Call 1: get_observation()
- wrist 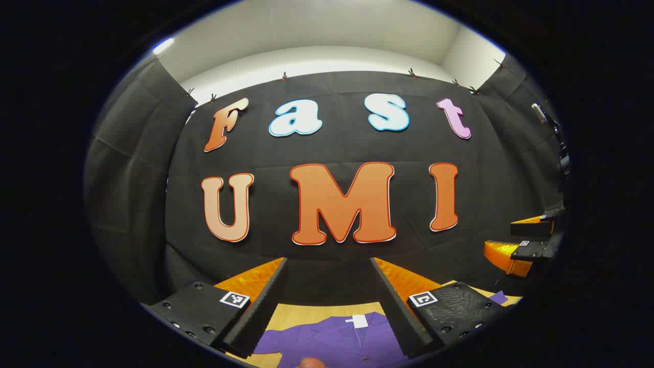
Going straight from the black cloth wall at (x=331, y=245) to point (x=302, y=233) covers 120 millimetres.
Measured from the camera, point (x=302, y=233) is 568 millimetres away.
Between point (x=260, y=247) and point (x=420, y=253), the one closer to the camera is point (x=420, y=253).
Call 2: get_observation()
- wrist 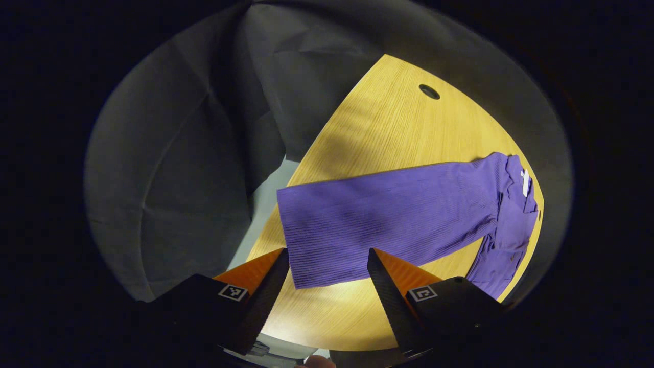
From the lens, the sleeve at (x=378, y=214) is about 185 millimetres away.
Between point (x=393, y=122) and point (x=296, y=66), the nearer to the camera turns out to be point (x=393, y=122).
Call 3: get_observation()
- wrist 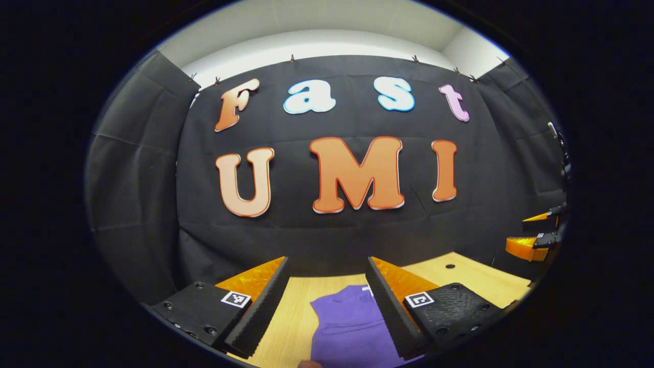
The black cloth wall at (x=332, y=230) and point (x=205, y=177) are 649 millimetres apart.
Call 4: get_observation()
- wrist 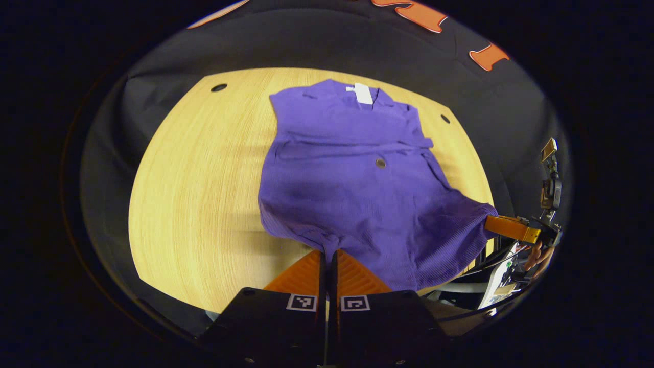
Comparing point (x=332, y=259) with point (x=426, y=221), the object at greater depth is point (x=426, y=221).
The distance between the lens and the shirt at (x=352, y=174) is 312 millimetres.
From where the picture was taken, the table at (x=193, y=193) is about 246 millimetres away.
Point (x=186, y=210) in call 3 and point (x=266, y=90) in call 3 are 800 millimetres apart.
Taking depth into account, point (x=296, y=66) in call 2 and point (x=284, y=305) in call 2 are 694 millimetres apart.
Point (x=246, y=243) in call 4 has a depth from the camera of 233 millimetres.
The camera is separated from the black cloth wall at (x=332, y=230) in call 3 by 632 millimetres.
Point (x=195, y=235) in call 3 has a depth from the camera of 644 millimetres.
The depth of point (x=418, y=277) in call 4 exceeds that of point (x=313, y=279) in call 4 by 118 millimetres.
